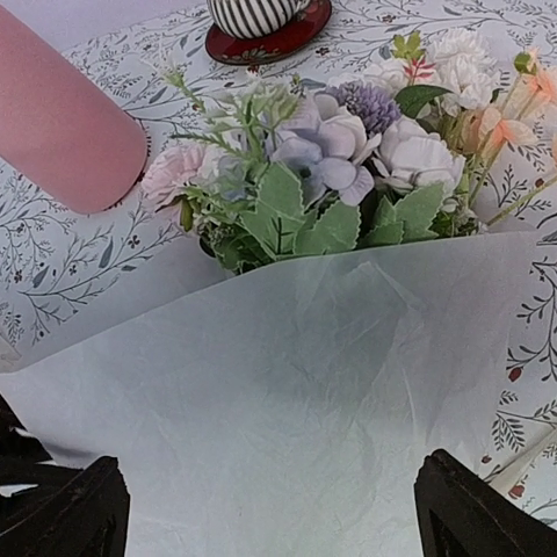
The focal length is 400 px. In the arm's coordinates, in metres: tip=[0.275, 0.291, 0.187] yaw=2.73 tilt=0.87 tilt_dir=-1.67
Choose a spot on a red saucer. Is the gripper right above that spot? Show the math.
Red saucer: pixel (268, 49)
Spot straight below the gripper: (349, 446)
Gap right in the picture ≈ -0.051 m
Gap up in the picture ≈ 0.398 m
Picture right, in the arm's axes = (cos(yaw), sin(yaw)) = (cos(2.73), sin(2.73)) = (-0.916, 0.400)
Picture up, in the arm's axes = (-sin(yaw), cos(yaw)) = (-0.400, -0.916)
Move = gap right × picture right + gap up × picture up = -0.051 × (-0.916, 0.400) + 0.398 × (-0.400, -0.916) = (-0.112, -0.385) m
Goal = tip + move = (0.275, 0.291) + (-0.112, -0.385) = (0.163, -0.094) m
Length of the move = √((-0.112)² + (-0.385)²) = 0.401 m
Lined up (within 0.02 m)? 0.401 ≥ 0.02, so no
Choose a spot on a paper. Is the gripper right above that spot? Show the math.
Paper: pixel (270, 409)
Spot straight below the gripper: (349, 446)
Gap right in the picture ≈ -0.041 m
Gap up in the picture ≈ 0.024 m
Picture right, in the arm's axes = (cos(yaw), sin(yaw)) = (cos(2.73), sin(2.73)) = (-0.916, 0.400)
Picture up, in the arm's axes = (-sin(yaw), cos(yaw)) = (-0.400, -0.916)
Move = gap right × picture right + gap up × picture up = -0.041 × (-0.916, 0.400) + 0.024 × (-0.400, -0.916) = (0.028, -0.038) m
Goal = tip + move = (0.275, 0.291) + (0.028, -0.038) = (0.303, 0.253) m
Length of the move = √(0.028² + (-0.038)²) = 0.047 m
Lined up (within 0.02 m)? 0.047 ≥ 0.02, so no
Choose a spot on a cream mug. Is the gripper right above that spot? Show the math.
Cream mug: pixel (239, 17)
Spot straight below the gripper: (349, 446)
Gap right in the picture ≈ -0.066 m
Gap up in the picture ≈ 0.406 m
Picture right, in the arm's axes = (cos(yaw), sin(yaw)) = (cos(2.73), sin(2.73)) = (-0.916, 0.400)
Picture up, in the arm's axes = (-sin(yaw), cos(yaw)) = (-0.400, -0.916)
Move = gap right × picture right + gap up × picture up = -0.066 × (-0.916, 0.400) + 0.406 × (-0.400, -0.916) = (-0.102, -0.398) m
Goal = tip + move = (0.275, 0.291) + (-0.102, -0.398) = (0.173, -0.107) m
Length of the move = √((-0.102)² + (-0.398)²) = 0.411 m
Lined up (within 0.02 m)? 0.411 ≥ 0.02, so no
